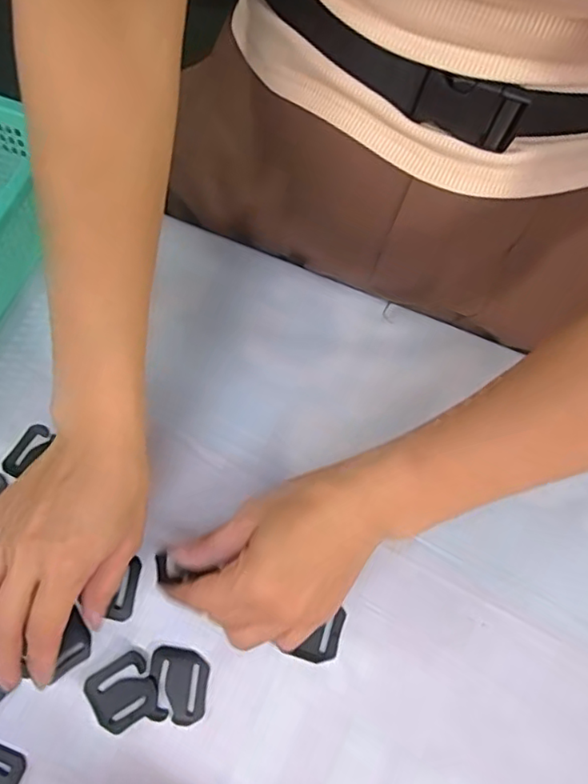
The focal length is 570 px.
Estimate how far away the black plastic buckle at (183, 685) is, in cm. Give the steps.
Endpoints: (179, 647), (179, 726)
Actual size ~ 4.6 cm
Size in the image = 726 - 647 = 79 px
Depth = focal length * actual size / size in the image = 570 * 4.6 / 79 = 33.2 cm
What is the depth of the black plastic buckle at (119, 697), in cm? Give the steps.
Endpoints: (128, 651), (159, 721)
Actual size ~ 4.4 cm
Size in the image = sqrt((159 - 128)**2 + (721 - 651)**2) = 77 px
Depth = focal length * actual size / size in the image = 570 * 4.4 / 77 = 32.6 cm
